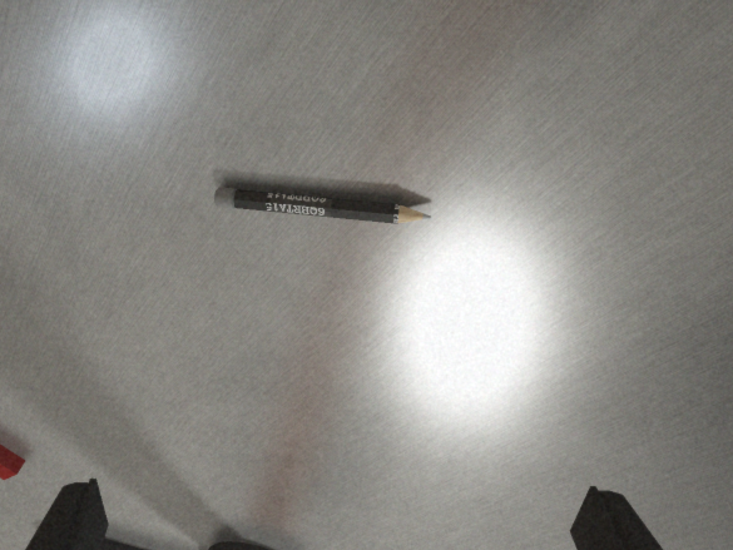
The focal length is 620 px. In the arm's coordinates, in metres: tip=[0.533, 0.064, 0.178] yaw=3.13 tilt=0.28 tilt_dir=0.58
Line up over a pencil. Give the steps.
Pencil: at (316, 206)
Where the gripper would land: (419, 135)
Offset right in the picture ≈ -0.036 m
Offset up in the picture ≈ -0.032 m
Picture right, in the arm's axes = (cos(yaw), sin(yaw)) = (cos(3.13), sin(3.13)) = (-1.000, 0.012)
Picture up, in the arm's axes = (-sin(yaw), cos(yaw)) = (-0.012, -1.000)
Move = offset right × picture right + offset up × picture up = -0.036 × (-1.000, 0.012) + (-0.032) × (-0.012, -1.000) = (0.036, 0.032) m
New position = tip + move = (0.533, 0.064) + (0.036, 0.032) = (0.569, 0.096) m
Distance to move = √(0.036² + 0.032²) = 0.048 m
Lined up to begin with (within 0.02 m)? 0.048 ≥ 0.02, so no
